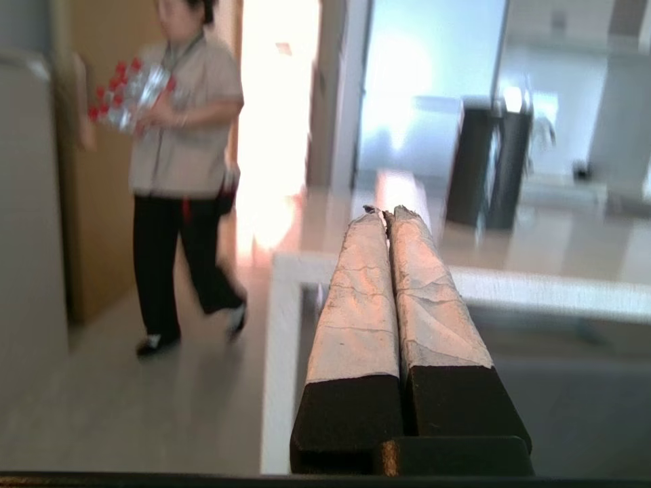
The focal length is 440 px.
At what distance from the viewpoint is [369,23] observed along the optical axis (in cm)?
203.2

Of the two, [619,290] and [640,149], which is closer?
[619,290]

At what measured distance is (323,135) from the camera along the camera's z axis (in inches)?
102.91

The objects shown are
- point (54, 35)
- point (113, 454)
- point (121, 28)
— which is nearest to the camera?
point (113, 454)

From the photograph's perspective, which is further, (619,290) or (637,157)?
(637,157)

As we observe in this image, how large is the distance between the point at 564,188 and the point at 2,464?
2.667 m

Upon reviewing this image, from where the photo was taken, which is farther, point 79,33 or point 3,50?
point 79,33

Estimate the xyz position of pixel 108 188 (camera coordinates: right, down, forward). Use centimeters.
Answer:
(-104.5, -26.7, 218.4)

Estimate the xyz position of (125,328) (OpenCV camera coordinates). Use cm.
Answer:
(-95.8, 40.7, 216.7)

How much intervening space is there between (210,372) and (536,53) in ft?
8.353

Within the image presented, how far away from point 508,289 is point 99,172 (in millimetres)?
2038

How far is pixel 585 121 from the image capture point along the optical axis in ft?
8.885

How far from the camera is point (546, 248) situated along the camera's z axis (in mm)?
692

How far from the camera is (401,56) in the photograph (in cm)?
205.7

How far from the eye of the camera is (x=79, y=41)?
1.862m

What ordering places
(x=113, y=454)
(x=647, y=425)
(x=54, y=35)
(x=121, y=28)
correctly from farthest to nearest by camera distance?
(x=121, y=28)
(x=54, y=35)
(x=113, y=454)
(x=647, y=425)

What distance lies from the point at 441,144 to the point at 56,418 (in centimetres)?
193.3

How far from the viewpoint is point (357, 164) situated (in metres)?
2.213

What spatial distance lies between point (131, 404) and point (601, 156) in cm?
280.9

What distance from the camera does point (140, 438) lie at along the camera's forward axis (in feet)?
4.709

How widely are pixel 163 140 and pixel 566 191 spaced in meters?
2.012

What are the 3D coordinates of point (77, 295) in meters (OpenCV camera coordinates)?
(-1.139, 0.237, 2.083)

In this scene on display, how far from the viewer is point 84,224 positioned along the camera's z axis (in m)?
2.007
